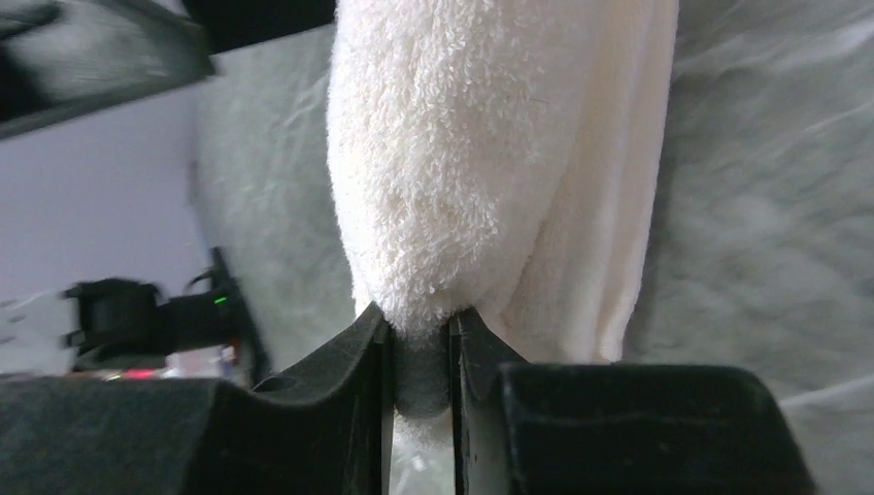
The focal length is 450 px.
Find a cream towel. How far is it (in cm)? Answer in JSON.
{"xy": [499, 95], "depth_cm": 10.2}
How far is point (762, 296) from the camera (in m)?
0.104
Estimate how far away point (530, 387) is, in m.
0.033
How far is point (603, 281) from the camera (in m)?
0.128
